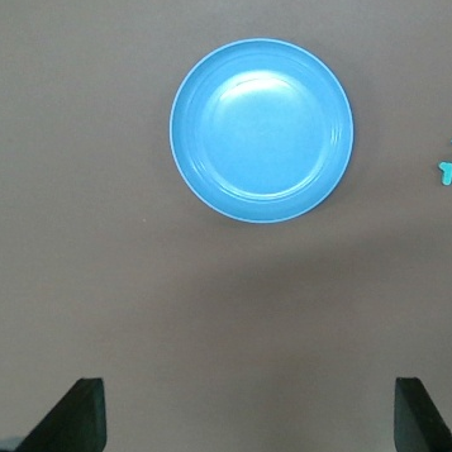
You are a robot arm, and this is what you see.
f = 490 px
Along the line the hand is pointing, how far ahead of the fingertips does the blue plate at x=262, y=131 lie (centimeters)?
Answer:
39.3 centimeters
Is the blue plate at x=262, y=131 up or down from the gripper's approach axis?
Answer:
up
